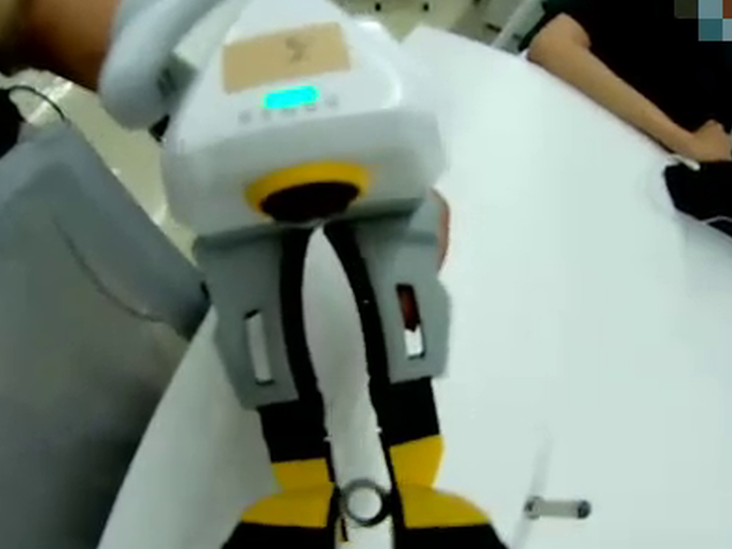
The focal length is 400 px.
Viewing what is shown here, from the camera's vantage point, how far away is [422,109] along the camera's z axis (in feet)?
0.236

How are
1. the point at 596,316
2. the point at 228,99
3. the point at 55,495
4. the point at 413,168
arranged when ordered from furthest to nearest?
1. the point at 596,316
2. the point at 55,495
3. the point at 413,168
4. the point at 228,99

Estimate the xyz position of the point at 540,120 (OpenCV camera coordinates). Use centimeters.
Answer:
(20.6, -18.6, 40.9)

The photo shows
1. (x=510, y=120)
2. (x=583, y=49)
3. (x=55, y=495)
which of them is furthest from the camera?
(x=583, y=49)

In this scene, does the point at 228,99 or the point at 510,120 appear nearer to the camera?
the point at 228,99

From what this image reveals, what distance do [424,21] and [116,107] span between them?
8.660 feet

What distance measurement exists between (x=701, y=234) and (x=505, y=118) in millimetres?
295

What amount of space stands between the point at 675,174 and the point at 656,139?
0.345ft

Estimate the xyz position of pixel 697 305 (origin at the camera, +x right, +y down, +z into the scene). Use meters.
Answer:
(0.349, 0.025, 0.304)

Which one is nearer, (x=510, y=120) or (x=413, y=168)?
(x=413, y=168)

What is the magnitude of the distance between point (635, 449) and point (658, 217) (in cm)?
27.2

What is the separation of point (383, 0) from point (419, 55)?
2436 millimetres

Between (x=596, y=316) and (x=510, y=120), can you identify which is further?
(x=510, y=120)

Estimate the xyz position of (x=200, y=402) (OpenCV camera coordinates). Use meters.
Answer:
(-0.104, 0.079, 0.222)

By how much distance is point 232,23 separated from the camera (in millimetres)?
70

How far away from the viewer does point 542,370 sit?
10.06 inches

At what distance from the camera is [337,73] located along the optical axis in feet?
0.222

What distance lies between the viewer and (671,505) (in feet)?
0.668

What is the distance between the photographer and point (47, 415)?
0.589 feet

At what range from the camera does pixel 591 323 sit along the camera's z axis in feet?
0.914

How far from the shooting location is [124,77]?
6.6 cm

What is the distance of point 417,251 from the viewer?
0.436 ft

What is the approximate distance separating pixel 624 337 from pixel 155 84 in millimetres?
346
